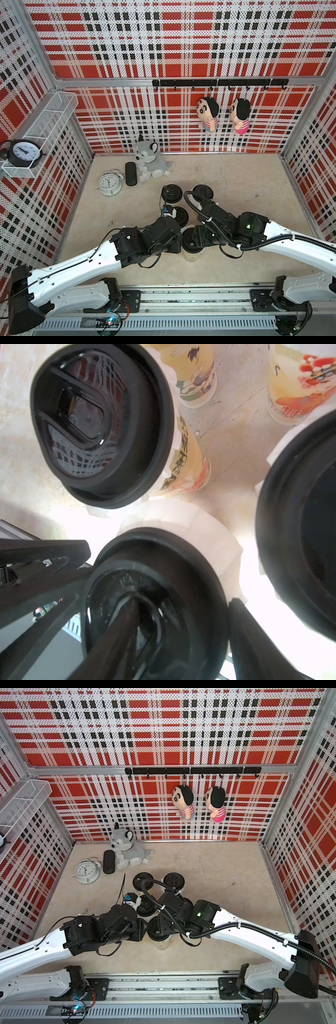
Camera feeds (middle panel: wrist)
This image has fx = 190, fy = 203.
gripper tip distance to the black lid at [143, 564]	1.3 inches.
